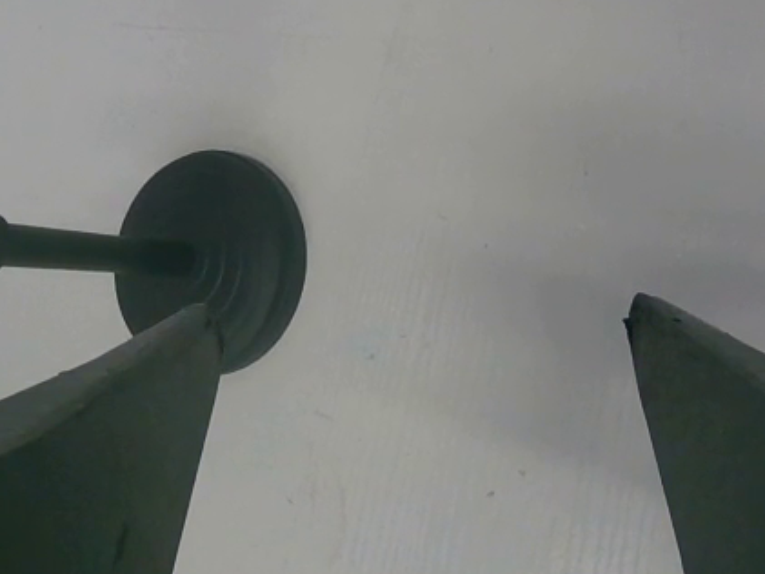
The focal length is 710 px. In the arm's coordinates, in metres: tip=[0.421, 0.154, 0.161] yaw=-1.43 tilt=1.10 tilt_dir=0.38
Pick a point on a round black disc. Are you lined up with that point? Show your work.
Round black disc: at (217, 200)
Spot straight below the gripper: (581, 332)
Gap right in the image ≈ -0.171 m
Gap up in the image ≈ 0.065 m
Image right, in the arm's axes = (cos(yaw), sin(yaw)) = (cos(-1.43), sin(-1.43)) = (0.140, -0.990)
Image up, in the arm's axes = (-sin(yaw), cos(yaw)) = (0.990, 0.140)
Move = gap right * image right + gap up * image up = -0.171 * (0.140, -0.990) + 0.065 * (0.990, 0.140) = (0.040, 0.178) m
Goal = tip + move = (0.421, 0.154) + (0.040, 0.178) = (0.461, 0.332) m
Distance to move = sqrt(0.040^2 + 0.178^2) = 0.182 m
Lined up (within 0.02 m)? 0.182 >= 0.02, so no
